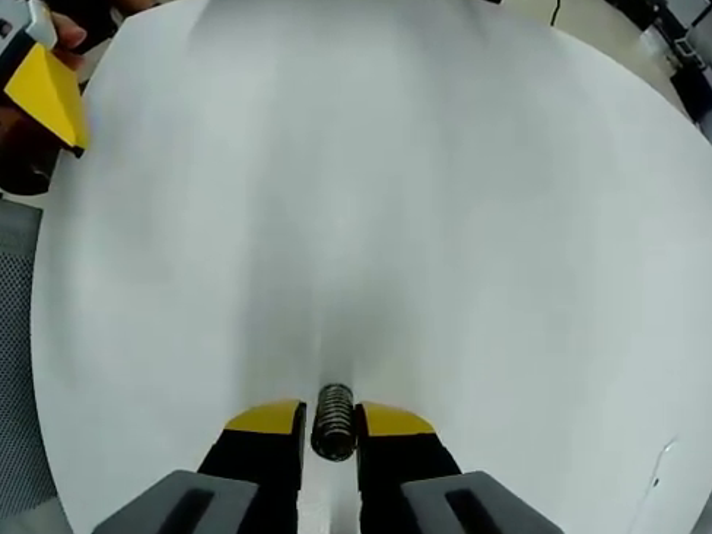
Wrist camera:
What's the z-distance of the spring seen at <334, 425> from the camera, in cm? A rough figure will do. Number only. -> 10
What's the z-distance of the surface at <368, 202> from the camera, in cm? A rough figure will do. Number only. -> 16
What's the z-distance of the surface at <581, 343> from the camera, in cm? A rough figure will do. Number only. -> 16
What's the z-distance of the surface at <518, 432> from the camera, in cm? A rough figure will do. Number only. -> 15
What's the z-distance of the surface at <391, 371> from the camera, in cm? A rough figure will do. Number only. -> 15
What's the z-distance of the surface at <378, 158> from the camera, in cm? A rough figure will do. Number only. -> 16
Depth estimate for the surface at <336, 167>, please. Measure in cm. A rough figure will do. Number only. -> 16
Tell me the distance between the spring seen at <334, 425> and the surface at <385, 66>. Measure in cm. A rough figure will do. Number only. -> 21
